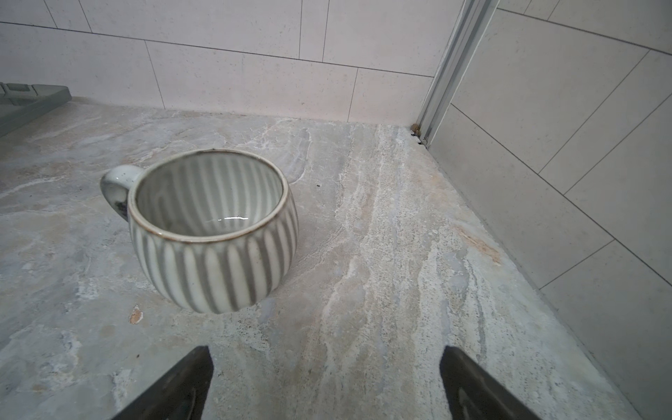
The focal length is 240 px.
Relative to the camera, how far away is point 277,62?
364mm

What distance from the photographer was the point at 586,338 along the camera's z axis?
0.24m

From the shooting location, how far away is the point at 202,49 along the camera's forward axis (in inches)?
13.37

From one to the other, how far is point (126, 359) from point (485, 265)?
303 mm

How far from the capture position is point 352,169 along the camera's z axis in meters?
0.32

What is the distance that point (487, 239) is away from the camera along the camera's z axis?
0.26 metres

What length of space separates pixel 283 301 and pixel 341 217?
4.18 inches

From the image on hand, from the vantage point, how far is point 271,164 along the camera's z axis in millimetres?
162

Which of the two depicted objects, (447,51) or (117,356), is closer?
(117,356)

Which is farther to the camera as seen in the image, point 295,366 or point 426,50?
point 426,50

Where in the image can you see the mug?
(214,233)

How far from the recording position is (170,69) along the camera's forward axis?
34.9 centimetres

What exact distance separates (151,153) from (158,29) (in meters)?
0.17

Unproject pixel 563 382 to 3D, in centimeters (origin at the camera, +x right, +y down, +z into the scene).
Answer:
(17.8, 10.7, 17.4)

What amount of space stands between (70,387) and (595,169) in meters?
0.45

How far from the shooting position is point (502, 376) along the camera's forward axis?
17.0cm

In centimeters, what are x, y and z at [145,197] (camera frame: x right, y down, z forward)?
(-10.5, -1.6, 13.8)

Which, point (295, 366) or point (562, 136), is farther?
point (562, 136)
